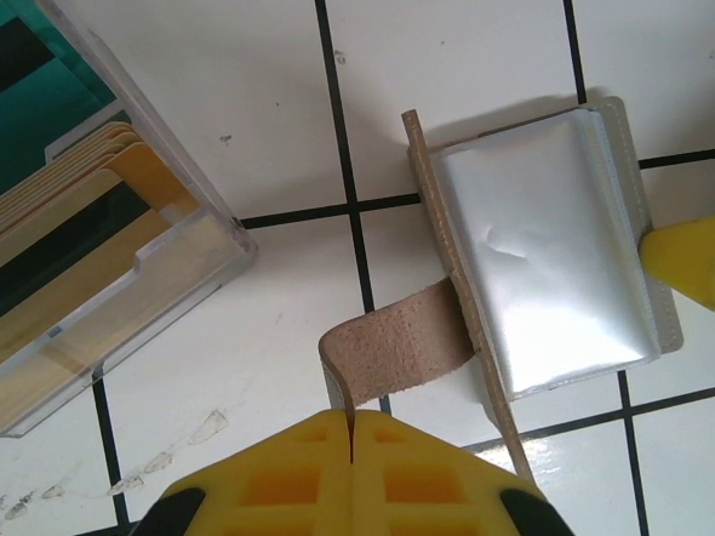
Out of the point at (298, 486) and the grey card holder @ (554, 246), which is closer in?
point at (298, 486)

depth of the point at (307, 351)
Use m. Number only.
0.176

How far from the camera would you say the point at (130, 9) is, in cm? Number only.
16.3

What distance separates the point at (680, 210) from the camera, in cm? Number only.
20.1

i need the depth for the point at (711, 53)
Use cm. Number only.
20.2

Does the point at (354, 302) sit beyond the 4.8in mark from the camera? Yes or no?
yes

